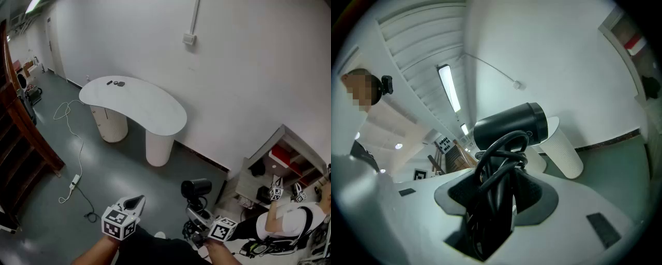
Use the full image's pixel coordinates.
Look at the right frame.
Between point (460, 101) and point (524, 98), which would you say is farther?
point (460, 101)

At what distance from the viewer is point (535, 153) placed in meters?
1.292

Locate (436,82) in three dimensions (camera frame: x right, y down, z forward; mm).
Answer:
(-1183, -977, 1171)

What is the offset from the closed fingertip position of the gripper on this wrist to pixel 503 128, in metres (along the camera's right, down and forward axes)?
(0.018, -0.058, 0.013)

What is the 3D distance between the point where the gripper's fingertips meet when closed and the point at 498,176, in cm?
2.1

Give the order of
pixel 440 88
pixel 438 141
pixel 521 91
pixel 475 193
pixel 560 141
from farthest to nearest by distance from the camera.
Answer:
1. pixel 438 141
2. pixel 440 88
3. pixel 521 91
4. pixel 560 141
5. pixel 475 193

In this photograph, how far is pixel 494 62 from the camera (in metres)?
0.906

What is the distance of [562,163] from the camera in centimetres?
68.0

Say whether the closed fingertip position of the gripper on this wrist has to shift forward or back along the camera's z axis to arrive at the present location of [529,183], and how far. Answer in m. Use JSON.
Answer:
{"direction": "back", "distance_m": 0.034}

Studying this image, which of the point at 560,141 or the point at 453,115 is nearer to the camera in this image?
the point at 560,141

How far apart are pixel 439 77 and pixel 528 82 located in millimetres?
1271

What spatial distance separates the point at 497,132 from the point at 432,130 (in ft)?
20.309

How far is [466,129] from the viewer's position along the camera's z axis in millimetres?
3401

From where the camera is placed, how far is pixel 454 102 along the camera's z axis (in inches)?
61.39

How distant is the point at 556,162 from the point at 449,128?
338.5cm

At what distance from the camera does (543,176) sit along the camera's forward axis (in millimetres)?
74

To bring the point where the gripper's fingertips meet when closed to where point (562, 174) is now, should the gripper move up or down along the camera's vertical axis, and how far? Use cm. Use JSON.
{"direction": "down", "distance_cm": 57.8}

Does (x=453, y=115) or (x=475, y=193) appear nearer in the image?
(x=475, y=193)

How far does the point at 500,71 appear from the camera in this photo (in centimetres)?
95.6

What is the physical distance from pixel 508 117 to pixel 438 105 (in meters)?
2.231

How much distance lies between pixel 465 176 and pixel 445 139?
684.6cm

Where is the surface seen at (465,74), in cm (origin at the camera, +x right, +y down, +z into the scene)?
(-75.2, -136.0, 156.7)

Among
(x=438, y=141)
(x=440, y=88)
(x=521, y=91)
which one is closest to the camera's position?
(x=521, y=91)

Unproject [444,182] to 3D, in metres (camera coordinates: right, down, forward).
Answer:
(-0.054, 0.052, 0.064)

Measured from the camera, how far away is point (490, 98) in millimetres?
1601

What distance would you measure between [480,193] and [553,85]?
0.996 metres

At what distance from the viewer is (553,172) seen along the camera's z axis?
3.296 ft
